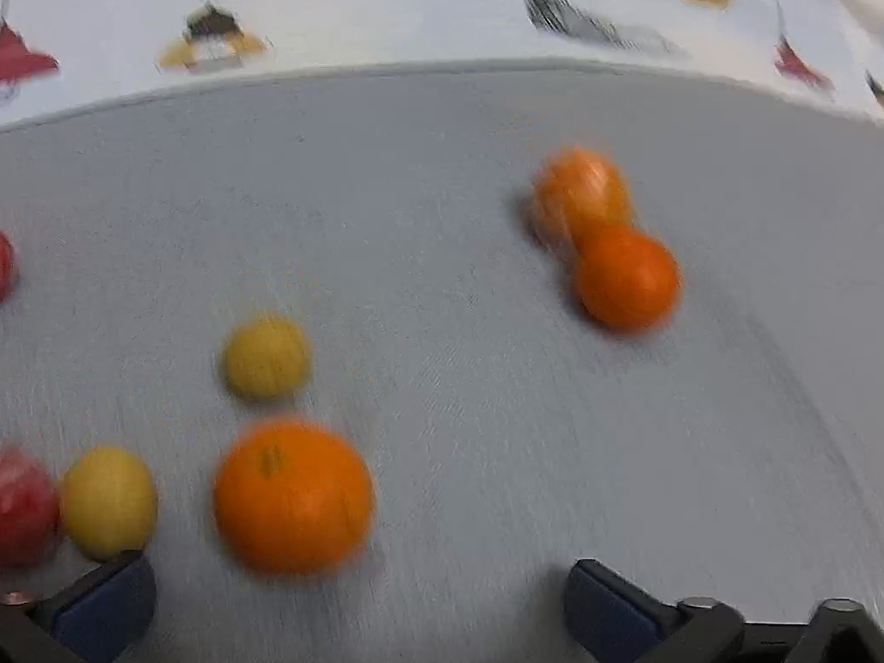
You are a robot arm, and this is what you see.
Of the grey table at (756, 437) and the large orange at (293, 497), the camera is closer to the large orange.
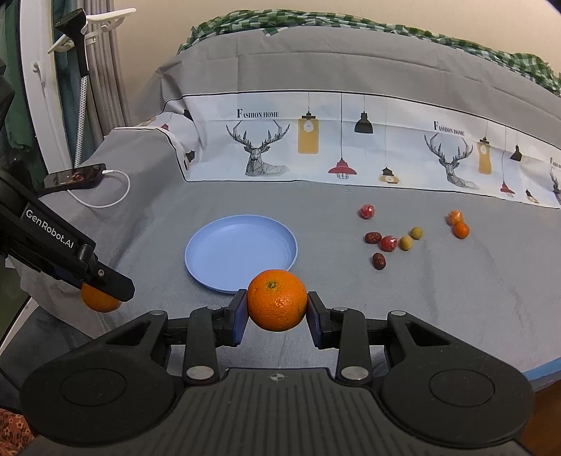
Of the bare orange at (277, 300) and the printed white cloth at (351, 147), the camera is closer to the bare orange.
